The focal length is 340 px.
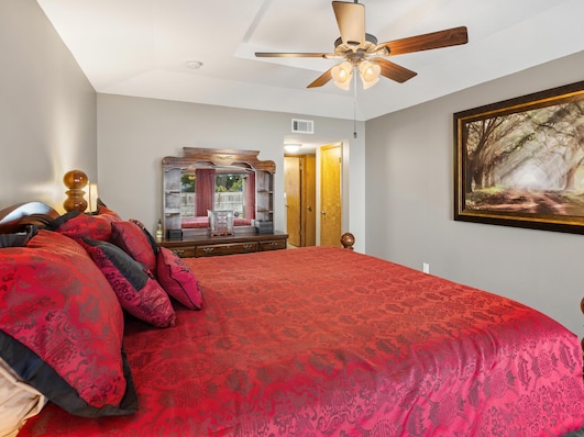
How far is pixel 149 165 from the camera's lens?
4.02m

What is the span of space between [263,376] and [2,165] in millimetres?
1563

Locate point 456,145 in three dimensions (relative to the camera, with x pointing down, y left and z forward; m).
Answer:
(-0.79, -1.79, 3.60)

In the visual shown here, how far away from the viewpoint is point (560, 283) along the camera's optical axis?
2731mm

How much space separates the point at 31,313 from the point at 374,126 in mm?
4793

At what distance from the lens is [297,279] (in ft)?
6.65

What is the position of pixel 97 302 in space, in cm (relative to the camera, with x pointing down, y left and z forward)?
(22, 51, 94)

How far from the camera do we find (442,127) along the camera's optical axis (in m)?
3.81

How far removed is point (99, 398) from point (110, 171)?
3586mm

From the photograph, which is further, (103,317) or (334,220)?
(334,220)

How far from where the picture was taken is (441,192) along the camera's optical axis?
153 inches

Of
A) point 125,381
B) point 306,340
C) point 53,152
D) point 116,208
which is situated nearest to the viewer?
point 125,381

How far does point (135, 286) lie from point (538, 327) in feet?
5.01

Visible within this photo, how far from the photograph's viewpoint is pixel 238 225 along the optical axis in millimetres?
4354

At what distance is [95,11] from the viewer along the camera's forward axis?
7.15 ft

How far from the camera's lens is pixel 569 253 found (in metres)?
2.67

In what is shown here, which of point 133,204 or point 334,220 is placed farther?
point 334,220

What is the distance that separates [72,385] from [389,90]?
424 centimetres

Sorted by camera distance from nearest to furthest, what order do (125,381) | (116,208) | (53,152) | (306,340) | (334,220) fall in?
(125,381)
(306,340)
(53,152)
(116,208)
(334,220)

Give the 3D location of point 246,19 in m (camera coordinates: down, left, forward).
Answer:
(-1.42, 0.32, 2.43)

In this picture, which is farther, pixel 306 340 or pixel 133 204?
pixel 133 204

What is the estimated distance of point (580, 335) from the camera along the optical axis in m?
2.65

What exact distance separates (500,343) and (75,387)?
4.26ft
